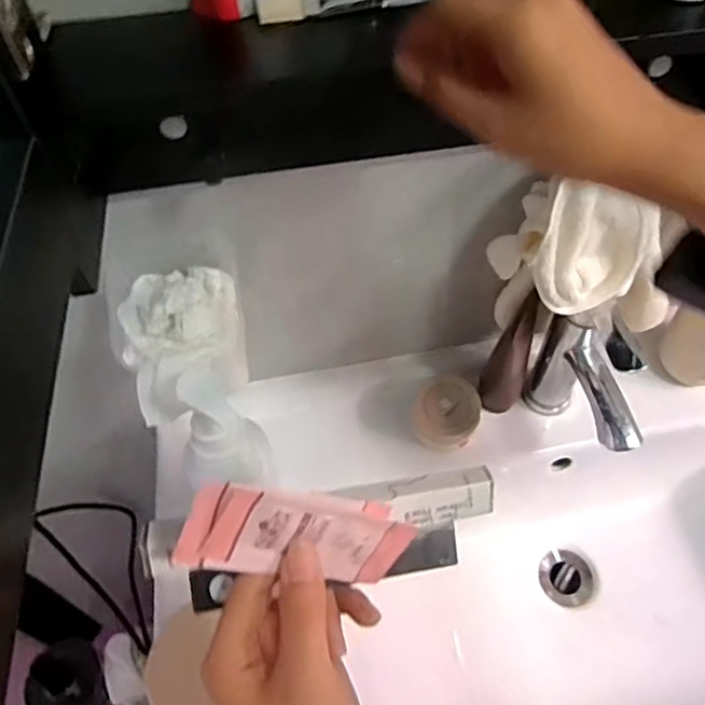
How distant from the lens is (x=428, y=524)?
0.305 metres

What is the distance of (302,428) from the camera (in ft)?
2.084

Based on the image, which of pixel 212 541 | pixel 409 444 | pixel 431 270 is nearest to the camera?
pixel 212 541

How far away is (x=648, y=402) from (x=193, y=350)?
1.634 ft

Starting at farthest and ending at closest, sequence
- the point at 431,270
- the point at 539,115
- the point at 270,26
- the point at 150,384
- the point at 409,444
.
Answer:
the point at 409,444 → the point at 431,270 → the point at 150,384 → the point at 270,26 → the point at 539,115

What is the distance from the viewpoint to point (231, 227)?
1.778 ft

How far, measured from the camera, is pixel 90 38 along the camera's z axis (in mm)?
363

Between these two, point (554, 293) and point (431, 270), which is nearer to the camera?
point (554, 293)

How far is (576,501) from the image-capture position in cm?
74.7

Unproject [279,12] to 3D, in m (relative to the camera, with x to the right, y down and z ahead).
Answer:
(-0.040, -0.187, 0.341)

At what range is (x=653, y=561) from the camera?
0.701 meters

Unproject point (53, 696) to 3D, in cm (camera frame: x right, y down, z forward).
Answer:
(-37.1, 42.7, 89.3)

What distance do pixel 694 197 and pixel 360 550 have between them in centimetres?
20.2

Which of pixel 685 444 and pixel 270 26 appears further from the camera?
pixel 685 444

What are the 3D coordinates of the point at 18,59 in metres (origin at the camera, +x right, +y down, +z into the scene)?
(-0.128, -0.114, 0.250)

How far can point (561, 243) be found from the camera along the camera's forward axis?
468 mm

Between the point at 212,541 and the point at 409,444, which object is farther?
the point at 409,444

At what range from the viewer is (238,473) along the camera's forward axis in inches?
18.94

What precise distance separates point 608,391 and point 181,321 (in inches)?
14.01

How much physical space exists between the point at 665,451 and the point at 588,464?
8.7 centimetres

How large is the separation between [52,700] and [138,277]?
660 millimetres

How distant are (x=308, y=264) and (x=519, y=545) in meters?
0.416

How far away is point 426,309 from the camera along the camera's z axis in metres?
0.624
